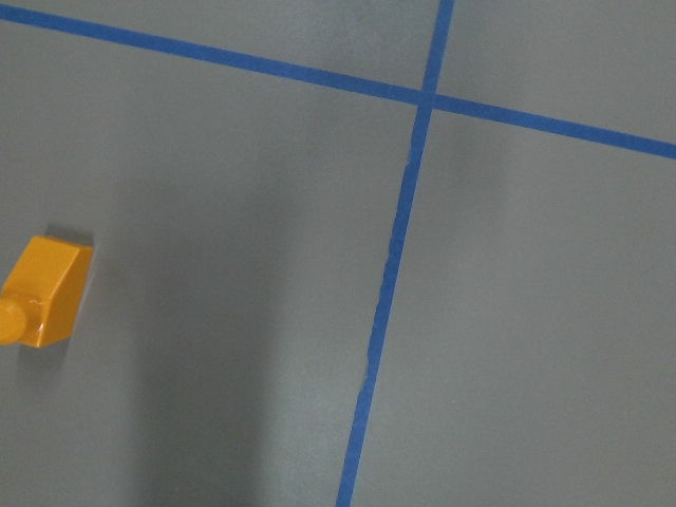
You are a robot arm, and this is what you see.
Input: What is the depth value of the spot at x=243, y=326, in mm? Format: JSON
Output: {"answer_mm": 332}
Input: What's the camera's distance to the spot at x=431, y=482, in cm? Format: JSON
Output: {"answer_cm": 33.9}
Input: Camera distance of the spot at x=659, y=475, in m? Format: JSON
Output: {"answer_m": 0.344}
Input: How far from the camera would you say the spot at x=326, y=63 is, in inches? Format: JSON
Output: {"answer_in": 12.9}
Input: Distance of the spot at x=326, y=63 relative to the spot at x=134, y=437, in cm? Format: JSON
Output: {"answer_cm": 28.5}
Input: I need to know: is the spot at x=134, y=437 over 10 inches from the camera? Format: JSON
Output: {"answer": true}
